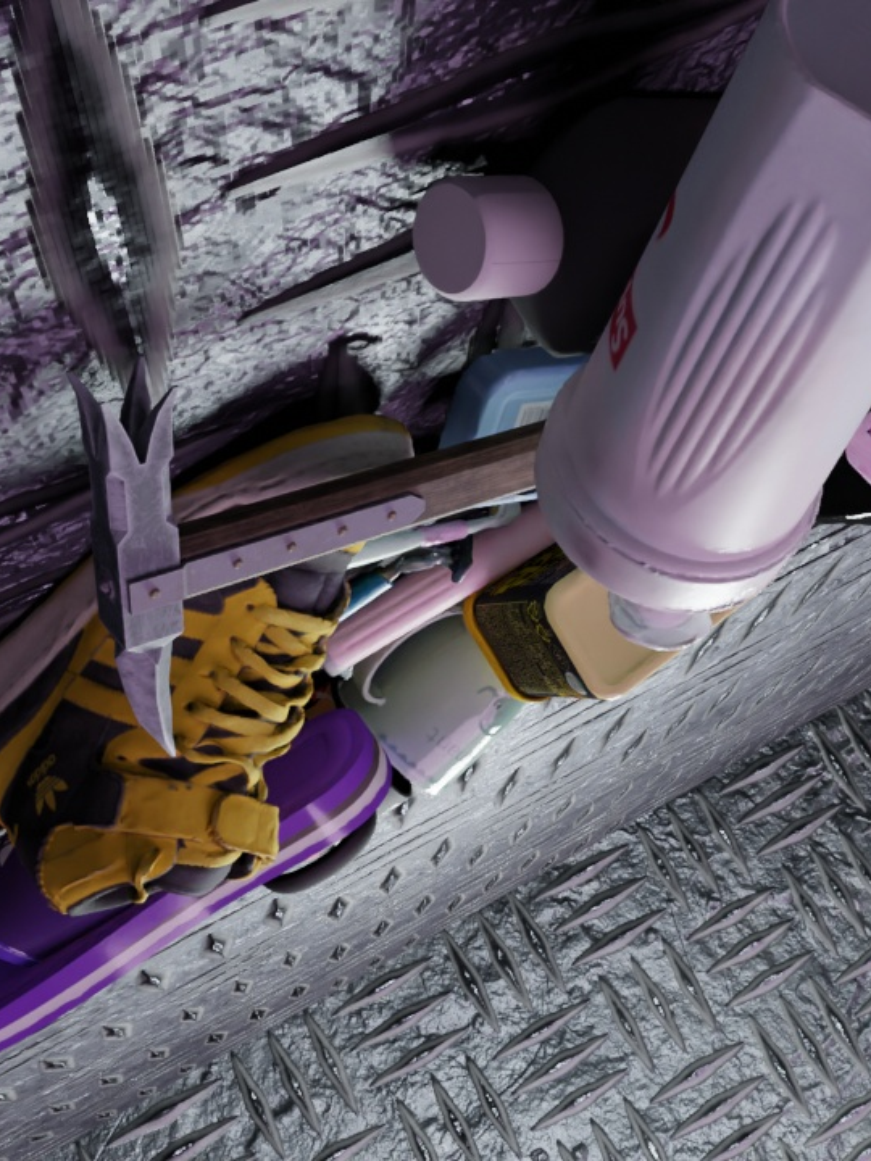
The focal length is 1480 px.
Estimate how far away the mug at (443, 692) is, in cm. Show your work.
Endpoints: (403, 791), (526, 704)
True span ≈ 8.4 cm
Span in the image = √((526 − 403)² + (791 − 704)²) = 151 px
Depth = focal length × true span / span in the image = 1480 × 8.4 / 151 = 82.3 cm
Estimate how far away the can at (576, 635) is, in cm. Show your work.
Endpoints: (490, 583), (622, 697)
True span ≈ 9.1 cm
Span in the image = √((622 − 490)² + (697 − 583)²) = 174 px
Depth = focal length × true span / span in the image = 1480 × 9.1 / 174 = 77.4 cm
